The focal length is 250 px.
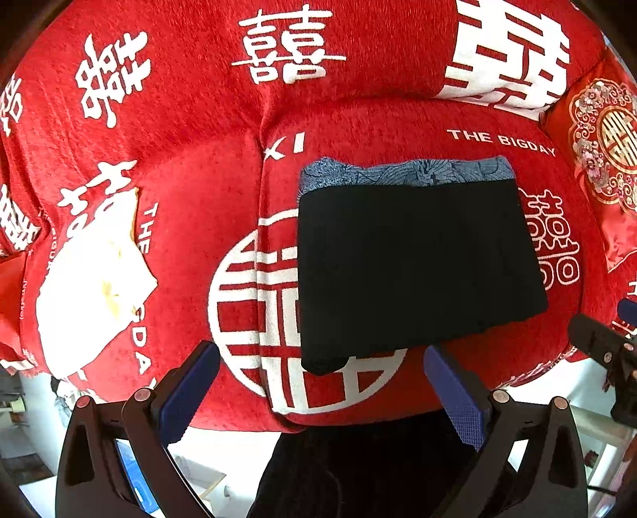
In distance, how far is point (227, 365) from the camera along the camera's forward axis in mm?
300

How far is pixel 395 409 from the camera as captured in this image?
28.0 centimetres

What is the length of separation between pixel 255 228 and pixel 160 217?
7.35 inches

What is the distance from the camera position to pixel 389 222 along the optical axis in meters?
0.23

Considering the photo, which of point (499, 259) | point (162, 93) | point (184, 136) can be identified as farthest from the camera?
point (184, 136)

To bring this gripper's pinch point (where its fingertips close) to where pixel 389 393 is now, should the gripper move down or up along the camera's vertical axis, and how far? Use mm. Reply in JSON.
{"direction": "down", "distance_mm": 118}

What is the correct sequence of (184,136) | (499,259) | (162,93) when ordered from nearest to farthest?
(499,259) < (162,93) < (184,136)

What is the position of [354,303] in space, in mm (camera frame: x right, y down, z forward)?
(31, 29, 220)

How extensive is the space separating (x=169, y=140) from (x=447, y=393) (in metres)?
0.55

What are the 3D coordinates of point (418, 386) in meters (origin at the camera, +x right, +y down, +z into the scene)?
(0.124, 0.146, 0.273)

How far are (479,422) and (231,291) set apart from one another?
0.32 meters

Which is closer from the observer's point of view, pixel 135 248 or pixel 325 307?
pixel 325 307

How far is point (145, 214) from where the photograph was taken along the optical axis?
366 mm

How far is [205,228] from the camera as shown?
0.35 m

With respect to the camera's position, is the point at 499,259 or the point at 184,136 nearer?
the point at 499,259

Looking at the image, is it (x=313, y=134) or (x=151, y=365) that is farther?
(x=313, y=134)

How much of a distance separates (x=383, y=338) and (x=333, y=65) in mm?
386

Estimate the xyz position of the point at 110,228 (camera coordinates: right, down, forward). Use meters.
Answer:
(-0.424, -0.087, 0.356)

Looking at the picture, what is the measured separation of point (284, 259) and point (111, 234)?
1.207ft

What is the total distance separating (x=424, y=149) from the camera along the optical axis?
1.106ft

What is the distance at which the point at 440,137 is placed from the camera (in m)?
0.34

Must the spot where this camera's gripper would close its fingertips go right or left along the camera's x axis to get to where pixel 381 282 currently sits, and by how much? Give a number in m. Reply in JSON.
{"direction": "right", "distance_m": 0.055}

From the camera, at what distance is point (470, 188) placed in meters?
0.23

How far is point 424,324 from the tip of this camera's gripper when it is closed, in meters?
0.12

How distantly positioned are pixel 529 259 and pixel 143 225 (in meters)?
0.58

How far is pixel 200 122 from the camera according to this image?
0.36 m

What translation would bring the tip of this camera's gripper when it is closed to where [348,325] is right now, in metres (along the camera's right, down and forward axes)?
(0.025, 0.014, 0.088)
